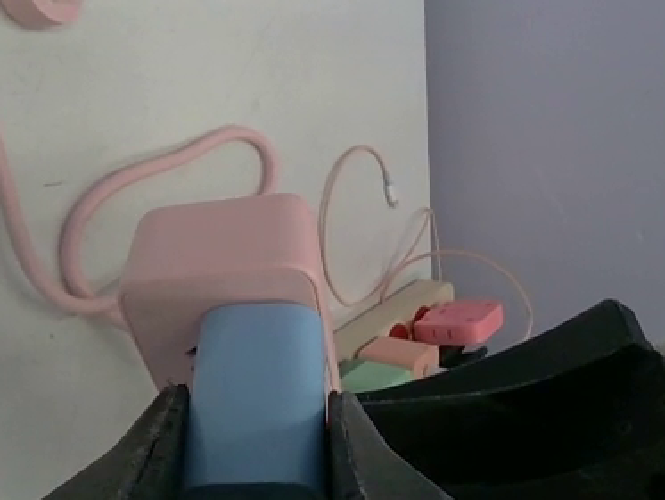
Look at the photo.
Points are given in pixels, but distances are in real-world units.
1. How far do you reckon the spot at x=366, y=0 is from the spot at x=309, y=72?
3.9in
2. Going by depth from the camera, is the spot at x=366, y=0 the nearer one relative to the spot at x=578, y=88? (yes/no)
yes
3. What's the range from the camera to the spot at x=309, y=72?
18.2in
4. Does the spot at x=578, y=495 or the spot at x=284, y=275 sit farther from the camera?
the spot at x=578, y=495
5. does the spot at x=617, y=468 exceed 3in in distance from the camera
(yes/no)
yes
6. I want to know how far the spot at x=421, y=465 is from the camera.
9.5in
